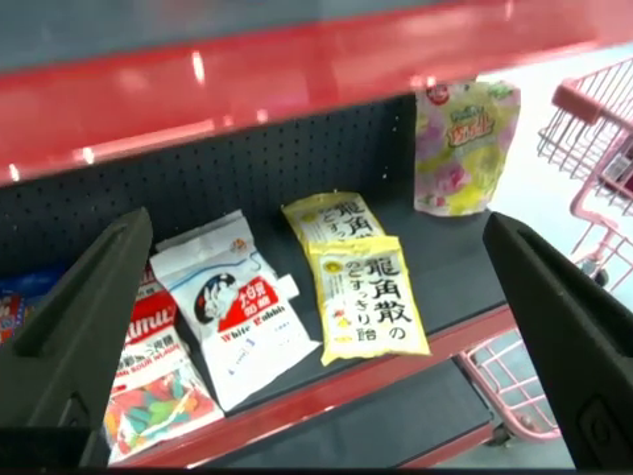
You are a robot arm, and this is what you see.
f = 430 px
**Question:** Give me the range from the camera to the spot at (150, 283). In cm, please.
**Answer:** Depth: 55 centimeters.

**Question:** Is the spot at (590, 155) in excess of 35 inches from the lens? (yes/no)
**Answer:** no

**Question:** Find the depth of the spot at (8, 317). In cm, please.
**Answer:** Estimated at 52 centimeters.

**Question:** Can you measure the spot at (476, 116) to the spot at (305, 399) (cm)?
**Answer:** Around 47 centimeters.

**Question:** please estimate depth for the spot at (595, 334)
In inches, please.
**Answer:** I'd estimate 3 inches.

